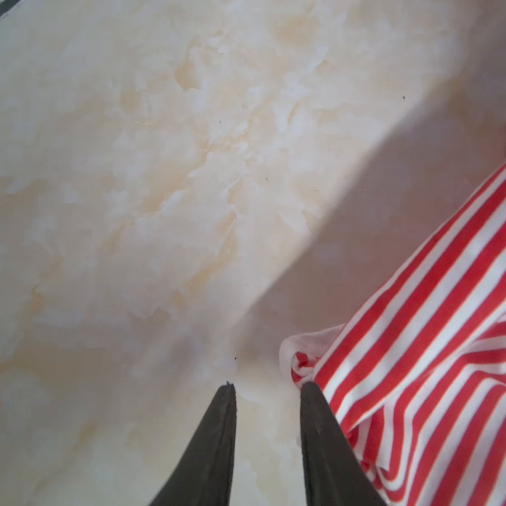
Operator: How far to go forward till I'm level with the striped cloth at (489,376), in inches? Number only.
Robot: 1.3
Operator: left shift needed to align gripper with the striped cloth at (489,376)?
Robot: no
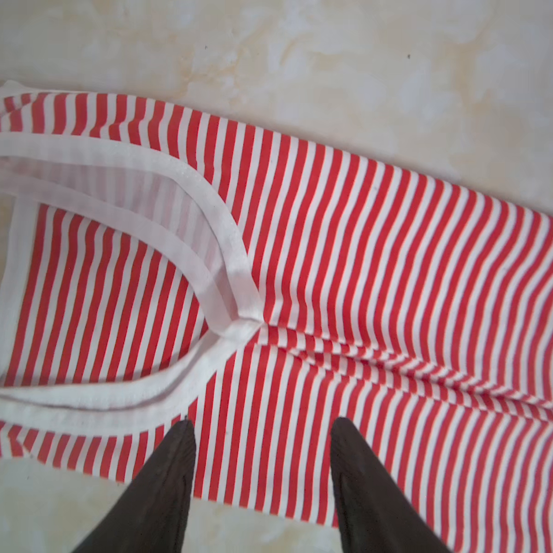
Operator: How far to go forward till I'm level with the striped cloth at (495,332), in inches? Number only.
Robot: 3.2
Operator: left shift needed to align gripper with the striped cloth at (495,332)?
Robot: no
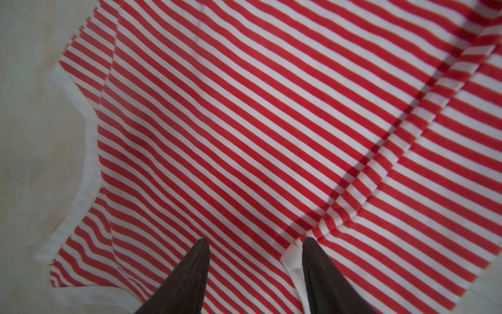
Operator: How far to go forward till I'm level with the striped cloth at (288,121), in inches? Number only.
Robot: 2.1
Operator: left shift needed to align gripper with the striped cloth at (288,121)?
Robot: no
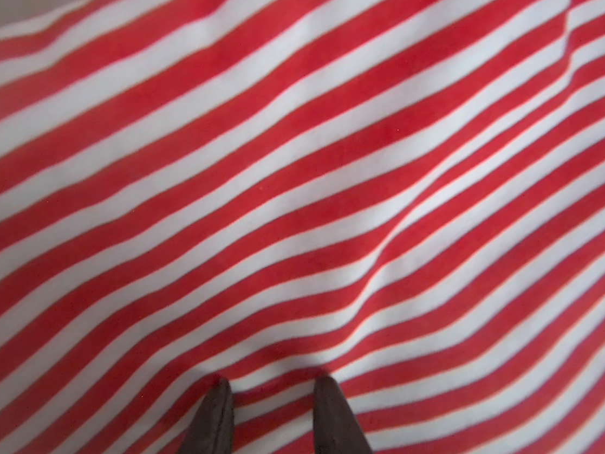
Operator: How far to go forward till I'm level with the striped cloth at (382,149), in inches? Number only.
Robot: 0.6
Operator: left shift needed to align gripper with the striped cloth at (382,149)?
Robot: no
